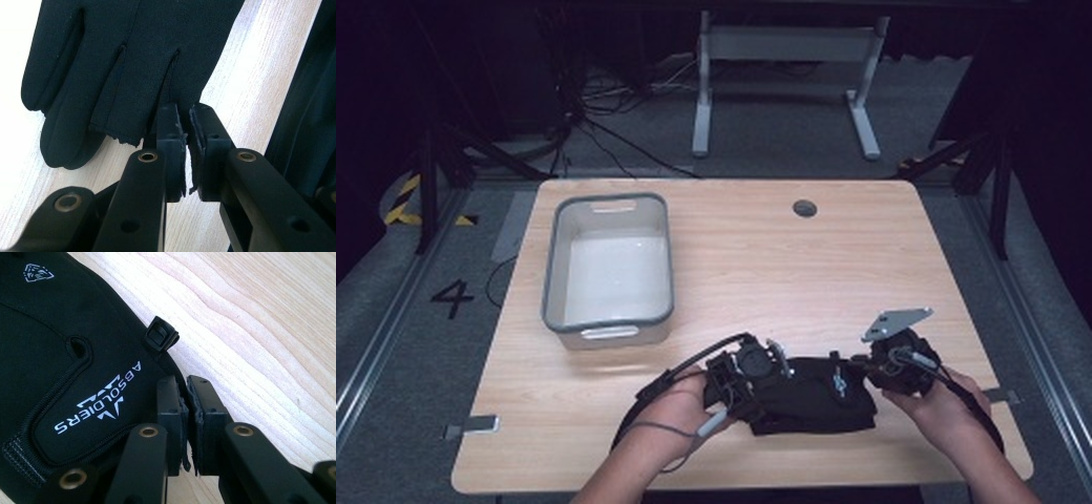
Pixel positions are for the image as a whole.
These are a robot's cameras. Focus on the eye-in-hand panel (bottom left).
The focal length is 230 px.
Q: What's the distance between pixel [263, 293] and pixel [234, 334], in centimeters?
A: About 4.6 cm
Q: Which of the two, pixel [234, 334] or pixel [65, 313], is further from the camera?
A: Pixel [234, 334]
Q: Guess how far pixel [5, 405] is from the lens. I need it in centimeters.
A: About 8.8 cm
